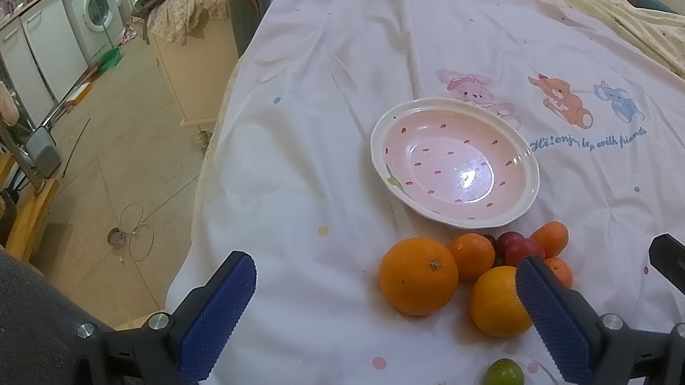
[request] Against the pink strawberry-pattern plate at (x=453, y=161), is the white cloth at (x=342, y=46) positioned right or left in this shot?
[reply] Left.
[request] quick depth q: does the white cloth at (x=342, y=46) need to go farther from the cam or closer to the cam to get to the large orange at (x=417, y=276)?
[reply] Closer.
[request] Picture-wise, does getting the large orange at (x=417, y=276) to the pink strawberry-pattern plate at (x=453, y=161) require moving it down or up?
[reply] Up.
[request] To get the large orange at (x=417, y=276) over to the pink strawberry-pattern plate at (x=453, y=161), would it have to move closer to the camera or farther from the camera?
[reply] Farther.
